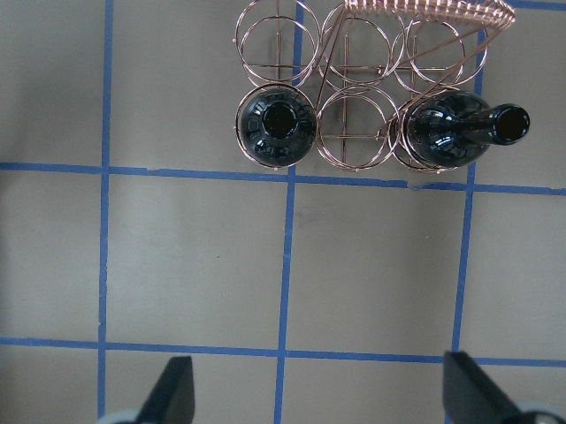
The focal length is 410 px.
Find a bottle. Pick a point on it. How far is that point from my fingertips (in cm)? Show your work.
Where the fingertips would meet: pixel (315, 362), depth ≈ 16.0 cm
Bottle: pixel (451, 127), depth ≈ 35.4 cm
Forward = object depth − fingertip depth = 35.4 − 16.0 = 19.4 cm
Right of the fingertips ≈ 13.1 cm
Down from the fingertips ≈ -13.1 cm
Distance = √(forward² + right² + down²) = √(19.4² + 13.1² + (-13.1)²) = 26.8 cm
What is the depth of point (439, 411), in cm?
56.8
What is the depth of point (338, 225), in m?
0.54
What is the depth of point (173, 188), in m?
0.54
